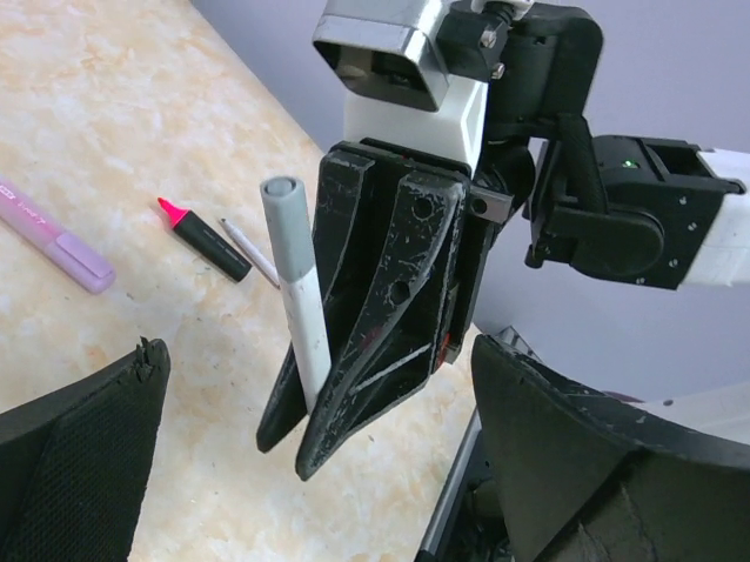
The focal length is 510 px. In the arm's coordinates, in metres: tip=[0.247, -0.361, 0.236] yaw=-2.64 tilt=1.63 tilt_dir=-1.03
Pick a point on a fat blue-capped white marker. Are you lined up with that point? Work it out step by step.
Fat blue-capped white marker: pixel (282, 191)
Spot straight below the gripper: (94, 543)
Gap right in the picture ≈ -0.031 m (as if seen from straight overhead; perspective puts the point's pixel right of the landing spot)
Gap up in the picture ≈ 0.023 m
Picture right, in the arm's axes = (cos(yaw), sin(yaw)) = (cos(-2.64), sin(-2.64)) = (-0.877, -0.481)
Picture up, in the arm's axes = (-sin(yaw), cos(yaw)) = (0.481, -0.877)
Move = gap right × picture right + gap up × picture up = -0.031 × (-0.877, -0.481) + 0.023 × (0.481, -0.877) = (0.038, -0.005) m
Target = tip + move = (0.247, -0.361) + (0.038, -0.005) = (0.285, -0.366) m
Distance to move = √(0.038² + (-0.005)²) = 0.038 m
Lined up (within 0.02 m)? 0.038 ≥ 0.02, so no
